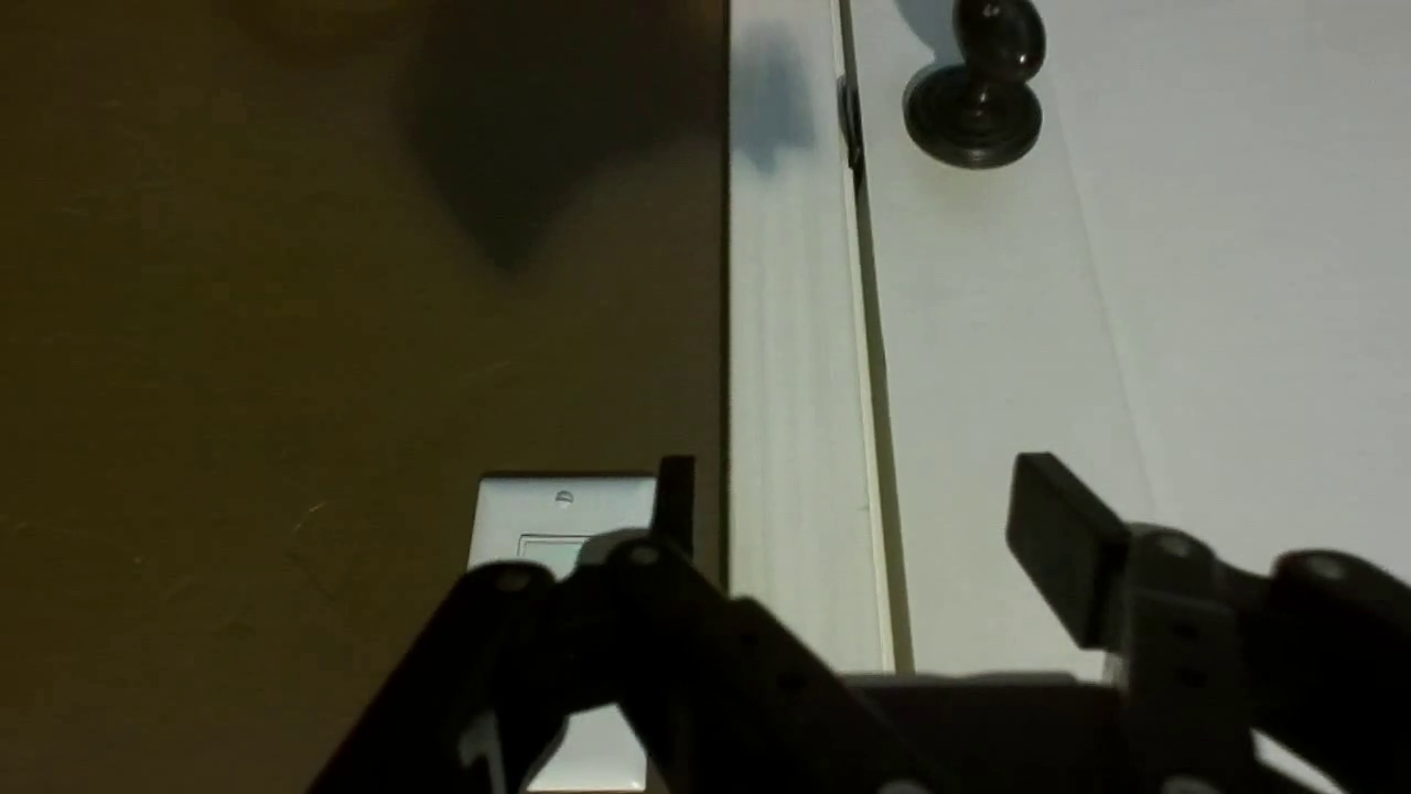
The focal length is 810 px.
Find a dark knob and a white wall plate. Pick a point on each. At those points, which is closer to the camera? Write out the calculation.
Dark knob: at (972, 103), depth ≈ 40.6 cm
White wall plate: at (541, 514), depth ≈ 33.0 cm
Compare the depths: 33.0 < 40.6
Closer to the camera: white wall plate
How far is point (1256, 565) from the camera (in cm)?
31.6
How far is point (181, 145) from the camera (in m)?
0.437
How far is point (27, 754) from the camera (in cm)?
30.2
